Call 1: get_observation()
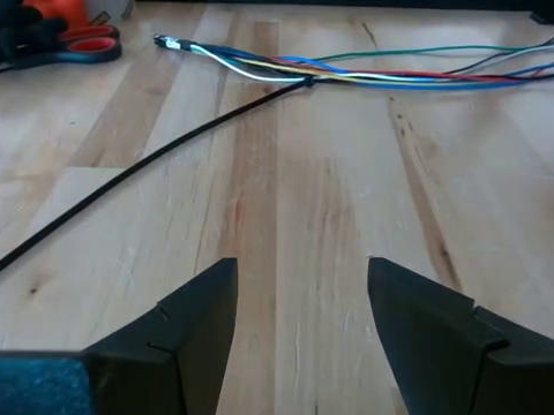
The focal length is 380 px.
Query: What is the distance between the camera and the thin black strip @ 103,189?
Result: Approx. 21.3 cm
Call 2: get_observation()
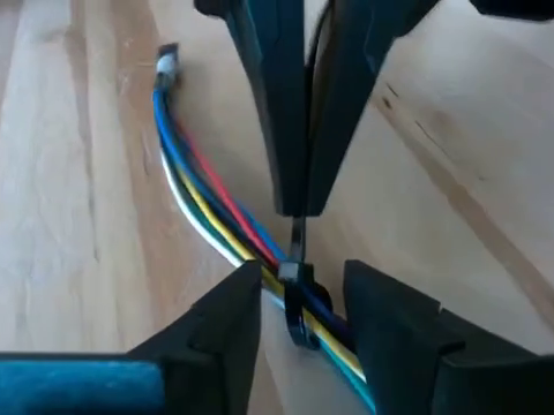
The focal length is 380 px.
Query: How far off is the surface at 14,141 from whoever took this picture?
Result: Approx. 16.8 cm
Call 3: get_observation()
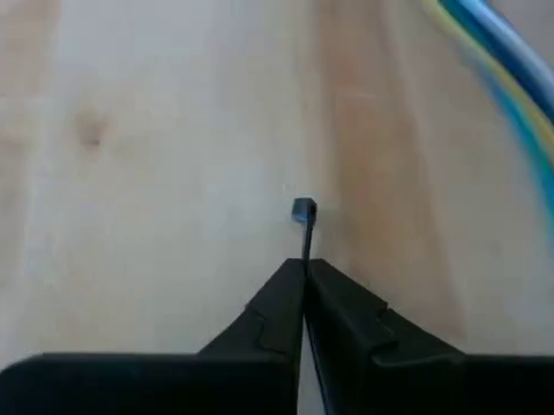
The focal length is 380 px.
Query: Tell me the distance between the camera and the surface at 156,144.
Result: Approx. 12.0 cm
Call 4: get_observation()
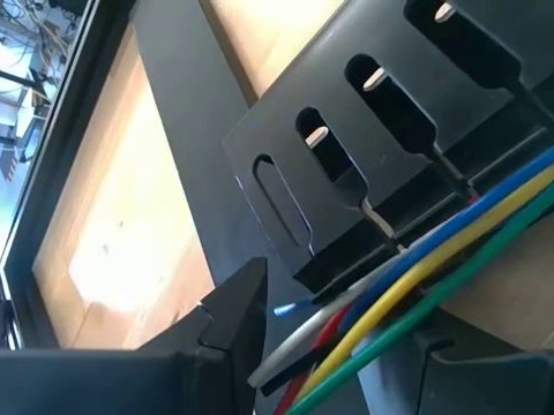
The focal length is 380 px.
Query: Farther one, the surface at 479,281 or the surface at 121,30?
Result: The surface at 121,30
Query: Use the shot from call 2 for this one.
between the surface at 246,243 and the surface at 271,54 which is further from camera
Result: The surface at 246,243
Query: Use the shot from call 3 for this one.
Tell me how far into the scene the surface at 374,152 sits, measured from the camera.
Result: Approx. 12.3 cm
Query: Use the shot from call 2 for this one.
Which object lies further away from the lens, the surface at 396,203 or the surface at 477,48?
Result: The surface at 477,48
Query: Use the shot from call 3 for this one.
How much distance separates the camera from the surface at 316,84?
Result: Approx. 13.1 cm
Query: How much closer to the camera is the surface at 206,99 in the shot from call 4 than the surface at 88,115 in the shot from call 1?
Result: 9.1 cm
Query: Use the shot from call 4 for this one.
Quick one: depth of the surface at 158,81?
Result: Approx. 20.9 cm
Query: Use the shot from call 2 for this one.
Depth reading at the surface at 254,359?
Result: Approx. 8.4 cm
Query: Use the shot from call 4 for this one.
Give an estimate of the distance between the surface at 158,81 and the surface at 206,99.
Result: Approx. 5.0 cm
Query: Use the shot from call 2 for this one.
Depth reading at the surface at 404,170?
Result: Approx. 14.7 cm
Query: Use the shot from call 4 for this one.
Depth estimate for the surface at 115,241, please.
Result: Approx. 22.1 cm
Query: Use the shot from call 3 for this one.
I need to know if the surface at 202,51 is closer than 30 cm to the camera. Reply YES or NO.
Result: YES
